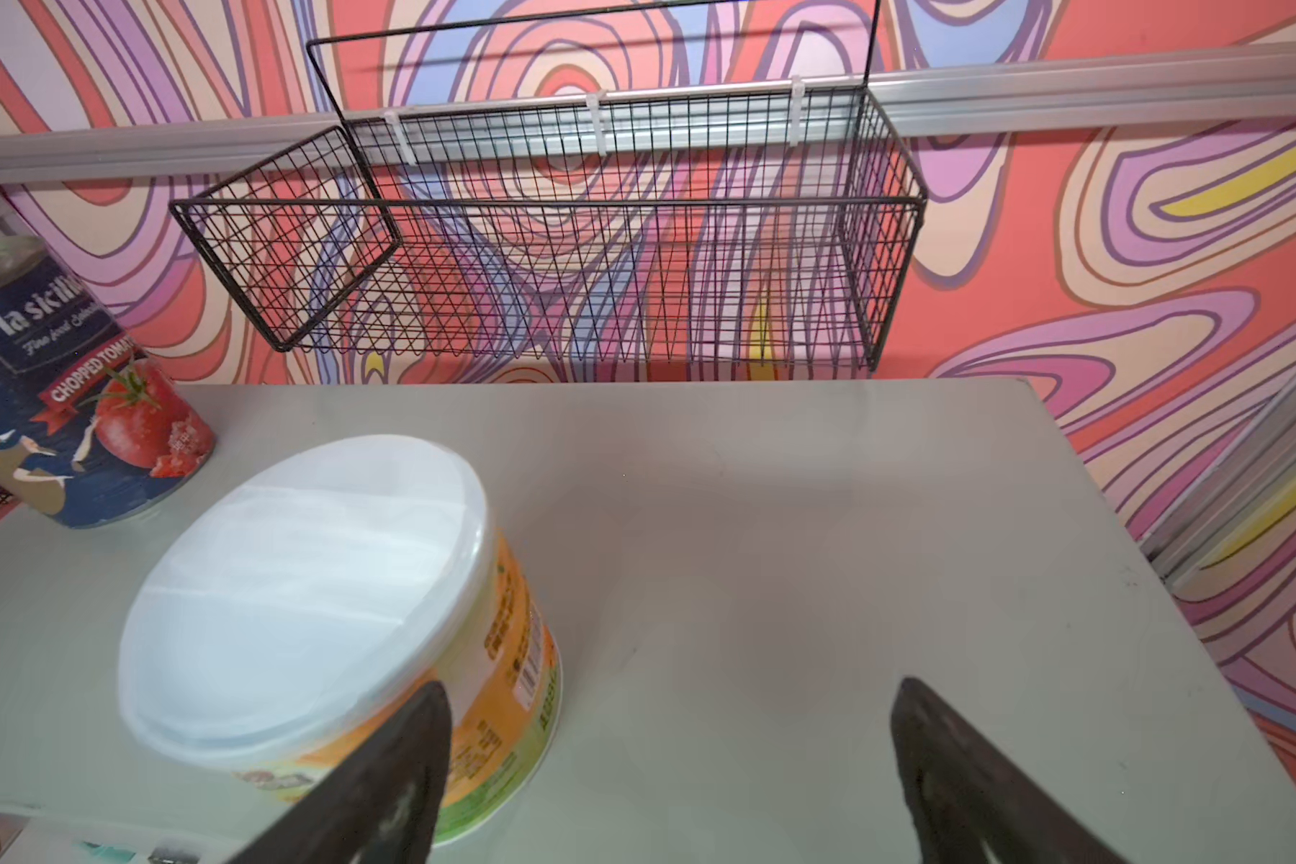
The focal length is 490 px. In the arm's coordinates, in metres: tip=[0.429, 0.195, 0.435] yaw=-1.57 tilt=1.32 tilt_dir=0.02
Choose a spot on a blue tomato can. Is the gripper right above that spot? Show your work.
Blue tomato can: pixel (103, 436)
Going straight down, the gripper lands at: (681, 811)
Offset right in the image ≈ -0.262 m
Offset up in the image ≈ 0.133 m
Image right, in the arm's axes = (cos(yaw), sin(yaw)) = (cos(-1.57), sin(-1.57)) = (0.001, -1.000)
Image up, in the arm's axes = (-sin(yaw), cos(yaw)) = (1.000, 0.001)
Move = offset right × image right + offset up × image up = -0.262 × (0.001, -1.000) + 0.133 × (1.000, 0.001) = (0.133, 0.262) m
New position = tip + move = (0.429, 0.195) + (0.133, 0.262) = (0.562, 0.457) m
Length of the move = √(0.133² + 0.262²) = 0.294 m
Lined up (within 0.02 m)? 0.294 ≥ 0.02, so no
